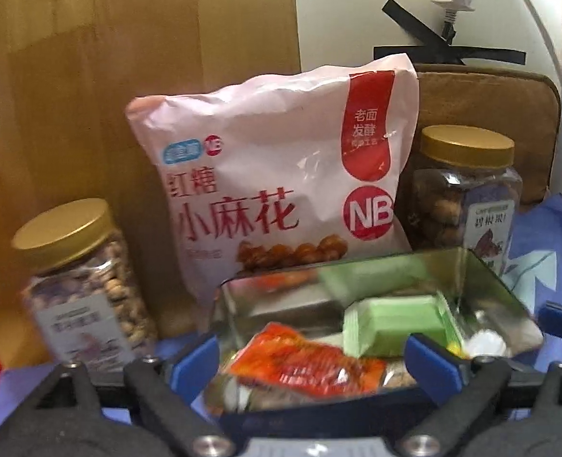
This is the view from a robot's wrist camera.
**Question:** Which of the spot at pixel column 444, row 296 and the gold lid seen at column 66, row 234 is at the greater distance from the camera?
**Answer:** The farther one is the spot at pixel column 444, row 296.

